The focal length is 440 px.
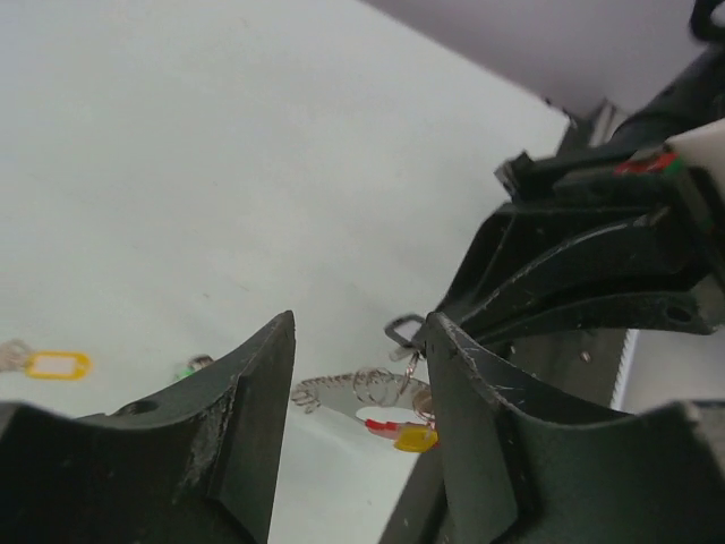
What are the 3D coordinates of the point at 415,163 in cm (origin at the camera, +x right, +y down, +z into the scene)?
(6.2, -14.2, 56.1)

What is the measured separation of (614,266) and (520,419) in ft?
0.372

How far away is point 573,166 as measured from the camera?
0.184 metres

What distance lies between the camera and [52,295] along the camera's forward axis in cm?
39.5

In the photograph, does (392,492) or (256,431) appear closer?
(256,431)

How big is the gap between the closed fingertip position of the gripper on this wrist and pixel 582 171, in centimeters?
11.0

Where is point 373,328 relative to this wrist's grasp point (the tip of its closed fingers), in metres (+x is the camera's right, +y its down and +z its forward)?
(0.009, 0.035, 0.298)

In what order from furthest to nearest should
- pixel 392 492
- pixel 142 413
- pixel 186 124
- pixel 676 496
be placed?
1. pixel 186 124
2. pixel 392 492
3. pixel 142 413
4. pixel 676 496

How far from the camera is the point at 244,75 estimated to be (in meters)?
0.568

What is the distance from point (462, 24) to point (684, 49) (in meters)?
0.313

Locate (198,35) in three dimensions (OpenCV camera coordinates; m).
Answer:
(-0.223, -0.319, 0.583)

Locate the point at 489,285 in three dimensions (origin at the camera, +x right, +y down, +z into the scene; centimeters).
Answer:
(5.8, 0.4, 20.7)

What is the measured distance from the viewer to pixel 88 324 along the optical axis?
0.390 metres

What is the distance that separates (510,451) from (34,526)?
0.202ft

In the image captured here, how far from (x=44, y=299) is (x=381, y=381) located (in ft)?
1.089

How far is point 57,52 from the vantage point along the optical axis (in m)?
0.520

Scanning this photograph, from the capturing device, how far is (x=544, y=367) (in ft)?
1.526

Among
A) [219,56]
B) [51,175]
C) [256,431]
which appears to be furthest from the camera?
[219,56]

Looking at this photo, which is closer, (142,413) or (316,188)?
(142,413)

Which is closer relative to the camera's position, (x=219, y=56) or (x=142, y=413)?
(x=142, y=413)

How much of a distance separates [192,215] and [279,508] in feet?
0.965

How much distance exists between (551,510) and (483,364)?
0.142ft

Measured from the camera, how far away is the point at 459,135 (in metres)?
0.603

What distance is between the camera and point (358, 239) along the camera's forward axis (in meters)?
0.492

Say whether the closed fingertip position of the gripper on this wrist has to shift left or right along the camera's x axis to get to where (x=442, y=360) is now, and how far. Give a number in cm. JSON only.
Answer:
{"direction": "right", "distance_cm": 2.5}

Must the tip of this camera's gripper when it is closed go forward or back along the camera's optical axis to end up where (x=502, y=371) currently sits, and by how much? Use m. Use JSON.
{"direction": "back", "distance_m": 0.051}

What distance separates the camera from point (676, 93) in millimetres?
188
